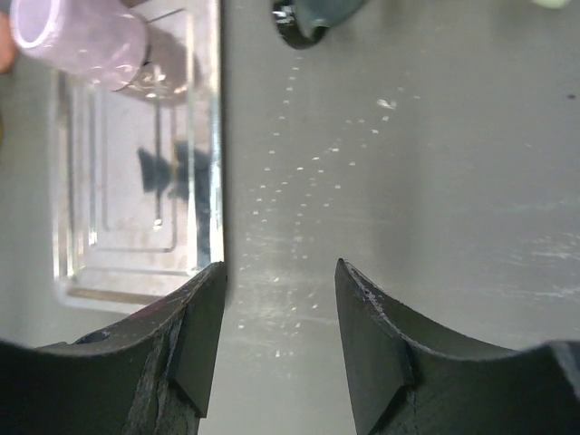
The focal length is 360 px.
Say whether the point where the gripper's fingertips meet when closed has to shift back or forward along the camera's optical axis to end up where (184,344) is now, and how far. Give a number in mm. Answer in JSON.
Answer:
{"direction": "back", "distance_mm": 65}

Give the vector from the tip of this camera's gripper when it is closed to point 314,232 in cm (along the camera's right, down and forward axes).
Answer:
(2.3, -1.1, 13.8)

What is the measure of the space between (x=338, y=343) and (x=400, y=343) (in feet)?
0.72

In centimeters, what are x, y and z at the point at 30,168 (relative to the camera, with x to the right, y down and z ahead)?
(-34.8, -7.0, 47.1)

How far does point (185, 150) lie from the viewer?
34.7cm

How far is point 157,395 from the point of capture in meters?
0.07

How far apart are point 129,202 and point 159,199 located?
0.148ft

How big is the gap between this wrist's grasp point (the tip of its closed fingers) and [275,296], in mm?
160

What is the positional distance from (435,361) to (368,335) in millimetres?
40

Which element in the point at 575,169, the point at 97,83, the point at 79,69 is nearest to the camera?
the point at 575,169

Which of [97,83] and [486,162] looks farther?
[97,83]

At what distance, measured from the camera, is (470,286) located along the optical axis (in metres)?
0.24

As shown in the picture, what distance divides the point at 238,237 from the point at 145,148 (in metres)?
0.15

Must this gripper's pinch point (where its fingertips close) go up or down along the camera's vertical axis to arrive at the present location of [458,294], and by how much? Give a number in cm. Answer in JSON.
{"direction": "down", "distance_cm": 3.0}

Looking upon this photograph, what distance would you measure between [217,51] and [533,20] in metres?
0.24

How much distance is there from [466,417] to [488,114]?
0.23 meters

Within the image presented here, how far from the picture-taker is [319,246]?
0.28 meters

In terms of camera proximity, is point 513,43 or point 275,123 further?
point 275,123

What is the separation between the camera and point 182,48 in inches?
13.81

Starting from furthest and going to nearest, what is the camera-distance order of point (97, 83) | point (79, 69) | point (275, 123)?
point (97, 83), point (79, 69), point (275, 123)

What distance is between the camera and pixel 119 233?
0.39m

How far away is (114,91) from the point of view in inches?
15.60

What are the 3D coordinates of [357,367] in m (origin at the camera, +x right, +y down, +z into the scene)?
(0.020, 0.044, 0.106)

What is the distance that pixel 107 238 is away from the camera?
39.9cm

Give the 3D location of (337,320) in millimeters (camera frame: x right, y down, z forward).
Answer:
(37, 78, 277)

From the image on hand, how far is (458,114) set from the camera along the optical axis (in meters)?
0.24

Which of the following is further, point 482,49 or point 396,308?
point 482,49
